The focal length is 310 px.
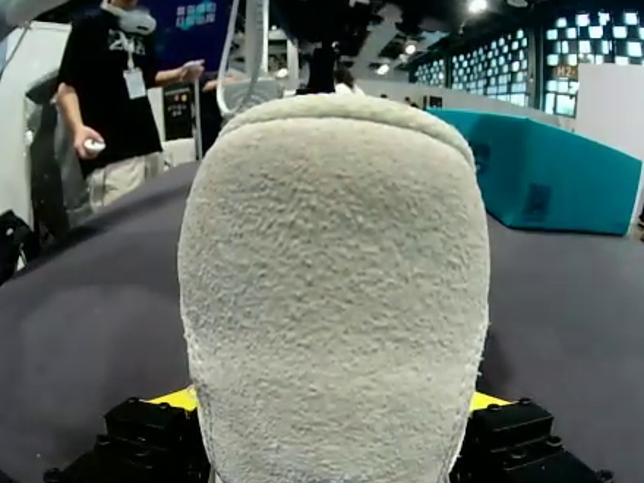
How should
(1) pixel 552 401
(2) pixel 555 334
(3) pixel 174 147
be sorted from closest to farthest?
(1) pixel 552 401, (2) pixel 555 334, (3) pixel 174 147

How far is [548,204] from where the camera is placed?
32.2 centimetres

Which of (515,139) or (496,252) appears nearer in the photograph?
(496,252)

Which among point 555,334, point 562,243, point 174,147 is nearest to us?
point 555,334

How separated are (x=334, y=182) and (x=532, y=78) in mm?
7057

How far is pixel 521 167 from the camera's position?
30.8 cm

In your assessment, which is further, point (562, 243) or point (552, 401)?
point (562, 243)

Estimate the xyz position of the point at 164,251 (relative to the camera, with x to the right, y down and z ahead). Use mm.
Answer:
(-161, 7, 286)

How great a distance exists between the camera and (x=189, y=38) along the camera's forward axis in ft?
4.639

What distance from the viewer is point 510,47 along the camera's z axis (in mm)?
4671

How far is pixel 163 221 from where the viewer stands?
14.47 inches

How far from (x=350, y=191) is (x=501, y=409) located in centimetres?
7.2

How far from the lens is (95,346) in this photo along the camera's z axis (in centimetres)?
15.6

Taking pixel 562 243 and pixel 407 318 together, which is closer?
pixel 407 318

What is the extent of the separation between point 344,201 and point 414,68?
7349 mm

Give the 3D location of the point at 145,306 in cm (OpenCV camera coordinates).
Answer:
(-13.1, 4.5, 19.8)

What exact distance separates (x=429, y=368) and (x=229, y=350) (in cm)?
3.8

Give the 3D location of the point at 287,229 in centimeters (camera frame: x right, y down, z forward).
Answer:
(-0.6, -0.2, 5.3)

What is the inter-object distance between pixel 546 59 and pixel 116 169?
7057mm

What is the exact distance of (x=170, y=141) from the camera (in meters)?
4.250

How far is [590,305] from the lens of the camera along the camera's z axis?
0.609 ft

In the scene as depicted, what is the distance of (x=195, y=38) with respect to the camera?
142.4 centimetres

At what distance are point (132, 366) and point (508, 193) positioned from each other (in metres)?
0.421
